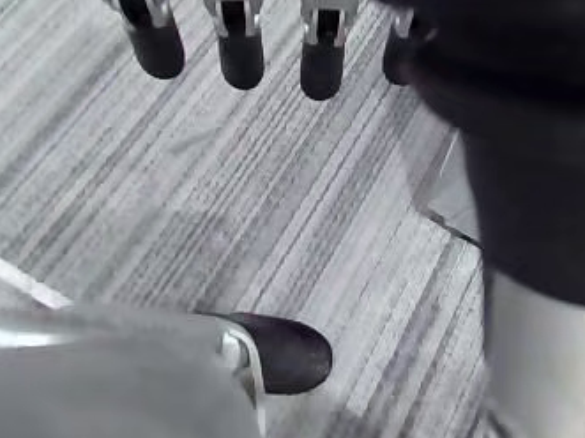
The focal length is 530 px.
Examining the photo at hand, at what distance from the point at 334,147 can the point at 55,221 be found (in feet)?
0.975

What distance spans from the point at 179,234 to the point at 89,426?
40.3 centimetres

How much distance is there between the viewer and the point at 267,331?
496mm

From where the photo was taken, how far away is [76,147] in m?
0.562

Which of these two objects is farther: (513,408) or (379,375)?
(379,375)

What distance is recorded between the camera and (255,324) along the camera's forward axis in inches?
19.85

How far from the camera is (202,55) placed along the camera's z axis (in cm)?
60.3

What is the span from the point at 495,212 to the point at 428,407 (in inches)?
19.47

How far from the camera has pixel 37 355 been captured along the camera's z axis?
16.1cm

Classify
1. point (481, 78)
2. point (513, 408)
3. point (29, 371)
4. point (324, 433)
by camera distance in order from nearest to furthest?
point (481, 78) < point (513, 408) < point (29, 371) < point (324, 433)

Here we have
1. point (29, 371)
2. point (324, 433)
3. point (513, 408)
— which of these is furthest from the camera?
point (324, 433)

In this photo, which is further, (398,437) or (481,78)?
(398,437)

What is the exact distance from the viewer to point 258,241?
556 millimetres

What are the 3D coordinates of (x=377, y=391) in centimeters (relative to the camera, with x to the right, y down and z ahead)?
(8.3, 16.8, 53.0)

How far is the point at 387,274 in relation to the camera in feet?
1.839

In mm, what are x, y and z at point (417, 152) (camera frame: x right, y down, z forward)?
(143, -76, 600)

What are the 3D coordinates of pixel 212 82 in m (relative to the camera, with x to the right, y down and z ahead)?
(-0.089, -0.154, 0.596)

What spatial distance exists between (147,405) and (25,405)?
42 mm

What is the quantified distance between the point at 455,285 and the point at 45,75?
19.39 inches

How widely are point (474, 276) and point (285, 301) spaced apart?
0.671ft

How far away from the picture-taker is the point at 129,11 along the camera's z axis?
0.131 m

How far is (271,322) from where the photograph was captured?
20.26 inches
